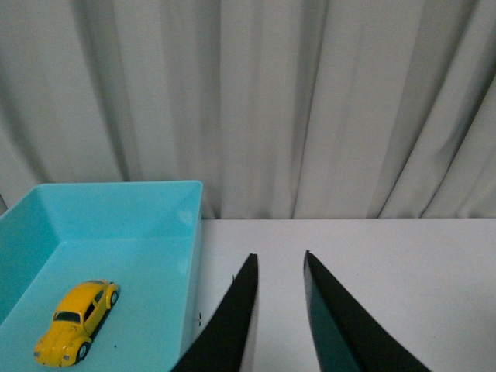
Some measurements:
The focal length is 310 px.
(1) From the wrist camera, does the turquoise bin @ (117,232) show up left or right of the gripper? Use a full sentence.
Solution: In this image, the turquoise bin @ (117,232) sits on the gripper's left.
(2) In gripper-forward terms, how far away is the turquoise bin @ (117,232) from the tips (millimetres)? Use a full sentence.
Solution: Only counting the approach direction, the turquoise bin @ (117,232) is forward of the fingertip plane by 311 mm.
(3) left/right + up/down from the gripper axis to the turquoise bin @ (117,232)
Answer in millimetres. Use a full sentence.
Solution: Aligning the claw with the turquoise bin @ (117,232) in gripper coordinates takes 214 mm to the left and 230 mm down.
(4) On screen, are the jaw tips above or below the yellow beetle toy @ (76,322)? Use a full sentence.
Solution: In the 2D image, the jaw tips are above the yellow beetle toy @ (76,322).
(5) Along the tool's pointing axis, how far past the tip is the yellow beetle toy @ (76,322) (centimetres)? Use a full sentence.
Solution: Only counting the approach direction, the yellow beetle toy @ (76,322) is forward of the fingertip plane by 13.6 cm.
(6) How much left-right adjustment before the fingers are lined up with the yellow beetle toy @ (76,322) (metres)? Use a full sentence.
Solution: To be in line with the yellow beetle toy @ (76,322), the fingertips should slide 0.191 m to the left.
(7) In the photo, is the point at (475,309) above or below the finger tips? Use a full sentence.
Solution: In the photo, the point at (475,309) is below the finger tips.
